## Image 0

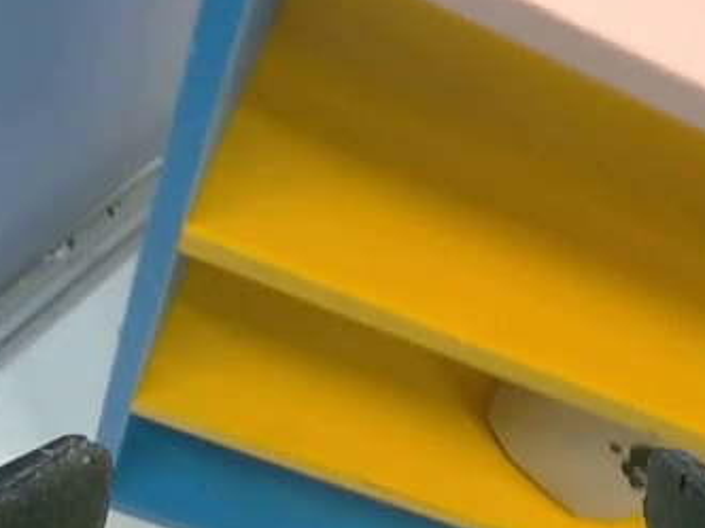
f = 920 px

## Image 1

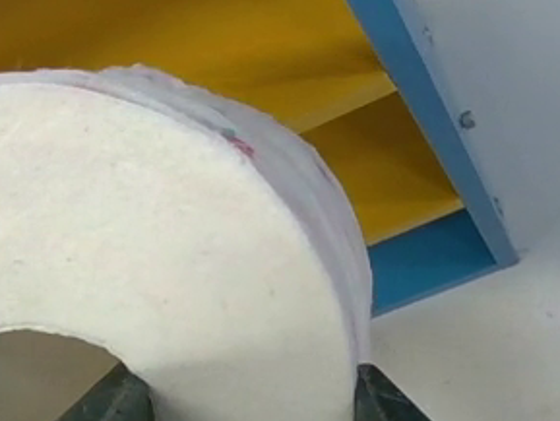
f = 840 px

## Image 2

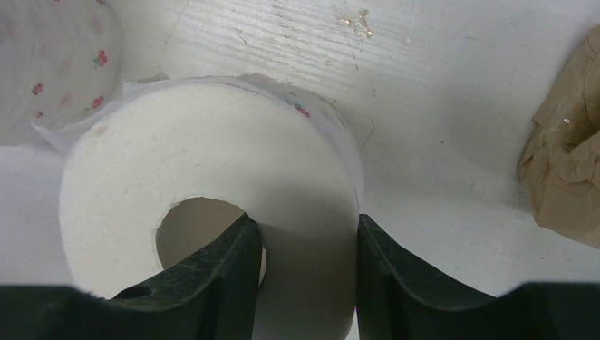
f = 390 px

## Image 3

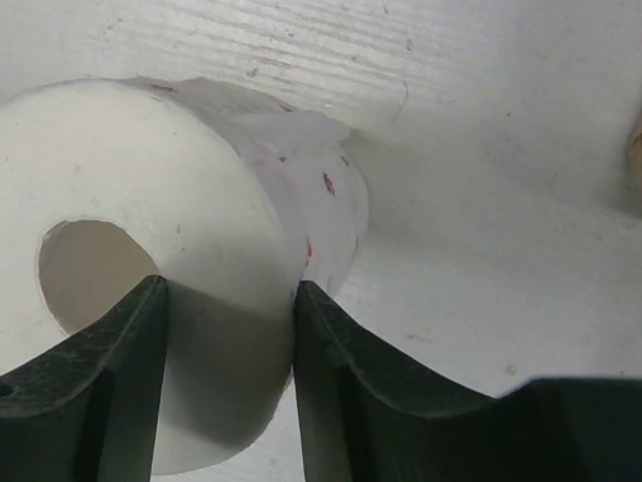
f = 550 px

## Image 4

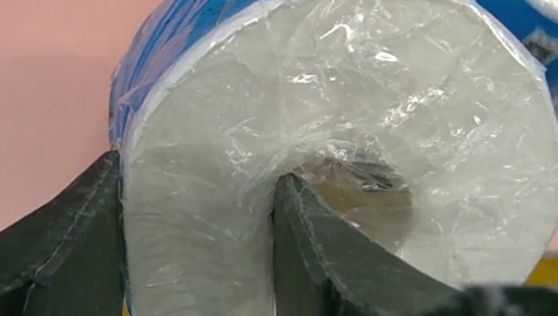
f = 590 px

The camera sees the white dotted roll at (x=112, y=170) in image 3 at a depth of 0.13 metres.
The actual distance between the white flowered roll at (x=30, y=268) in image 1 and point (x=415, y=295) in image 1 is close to 0.41 metres.
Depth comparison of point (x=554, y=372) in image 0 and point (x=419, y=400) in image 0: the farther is point (x=419, y=400) in image 0.
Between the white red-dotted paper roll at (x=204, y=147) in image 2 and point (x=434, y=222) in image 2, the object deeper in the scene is point (x=434, y=222) in image 2.
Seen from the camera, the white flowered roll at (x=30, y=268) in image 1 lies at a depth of 0.12 metres.
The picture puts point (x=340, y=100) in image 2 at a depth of 0.23 metres.
